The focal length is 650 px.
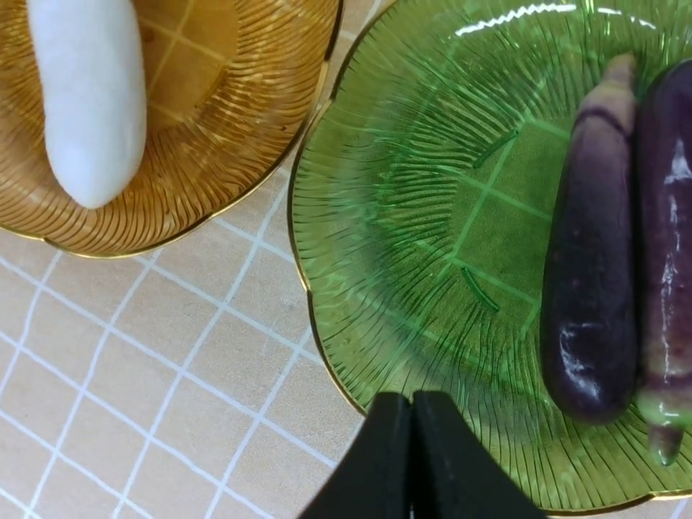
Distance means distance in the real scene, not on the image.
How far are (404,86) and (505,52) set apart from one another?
0.050 m

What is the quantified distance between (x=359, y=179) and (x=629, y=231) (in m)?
0.126

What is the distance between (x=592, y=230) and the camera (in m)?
0.275

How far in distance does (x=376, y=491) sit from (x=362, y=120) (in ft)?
0.822

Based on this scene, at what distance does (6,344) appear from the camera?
38.5 cm

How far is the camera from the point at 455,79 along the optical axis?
1.028 ft

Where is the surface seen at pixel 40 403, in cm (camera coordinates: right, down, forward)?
(-17.0, 8.0, 37.7)

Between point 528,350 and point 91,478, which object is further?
point 91,478

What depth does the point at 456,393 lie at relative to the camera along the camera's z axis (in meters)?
0.314

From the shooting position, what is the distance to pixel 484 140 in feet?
1.059

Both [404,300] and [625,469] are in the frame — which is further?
[404,300]

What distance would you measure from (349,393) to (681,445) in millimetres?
144

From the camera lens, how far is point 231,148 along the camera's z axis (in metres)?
0.334

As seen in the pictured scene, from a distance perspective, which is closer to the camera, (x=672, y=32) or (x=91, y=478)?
(x=672, y=32)

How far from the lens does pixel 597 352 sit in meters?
0.269

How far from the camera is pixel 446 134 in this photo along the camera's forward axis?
32.4 cm

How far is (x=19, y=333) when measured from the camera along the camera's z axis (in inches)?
15.07

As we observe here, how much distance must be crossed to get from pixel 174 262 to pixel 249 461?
11.2 centimetres

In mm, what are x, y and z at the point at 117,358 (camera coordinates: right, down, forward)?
(-123, 54, 364)

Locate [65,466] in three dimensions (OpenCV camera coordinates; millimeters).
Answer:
(-154, 114, 370)

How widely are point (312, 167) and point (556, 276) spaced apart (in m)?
0.122
